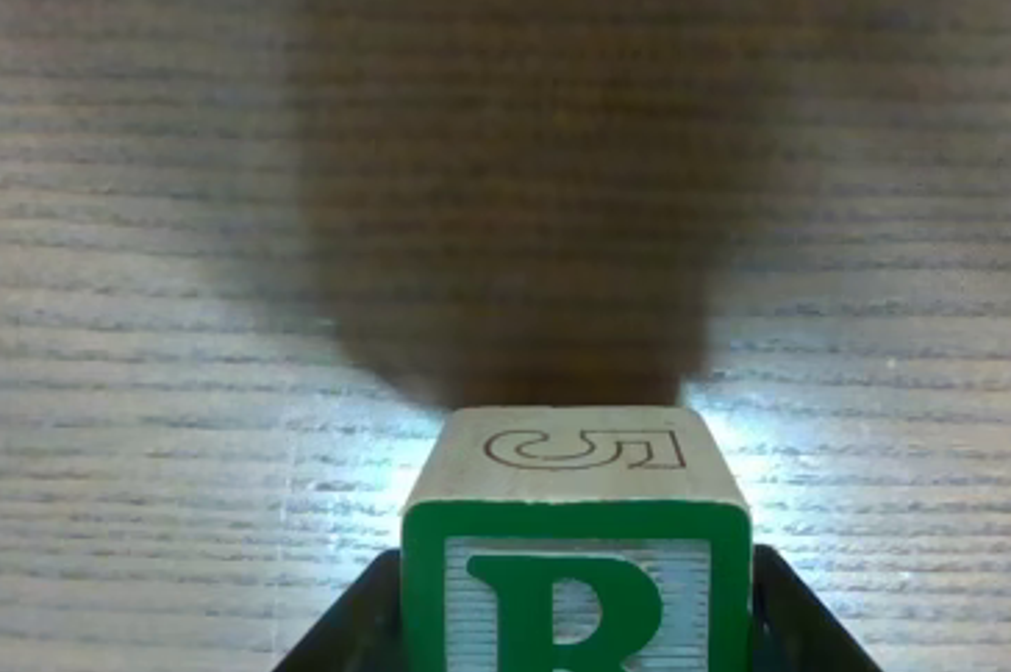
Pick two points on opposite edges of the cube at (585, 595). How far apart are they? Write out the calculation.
Physical size ≈ 2.9 cm
Endpoints: (404, 595), (748, 595)
Apparent size = 748 − 404 = 344 px
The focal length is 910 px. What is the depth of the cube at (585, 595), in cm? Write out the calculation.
Distance from the camera = focal length × physical size ÷ apparent size = 910 × 2.9 ÷ 344 = 7.7 cm
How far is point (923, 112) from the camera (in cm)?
10.4
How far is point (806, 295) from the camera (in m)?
0.11
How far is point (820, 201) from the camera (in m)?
0.11
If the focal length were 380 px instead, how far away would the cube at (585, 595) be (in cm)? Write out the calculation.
Distance from the camera = focal length × physical size ÷ apparent size = 380 × 2.9 ÷ 344 = 3.2 cm
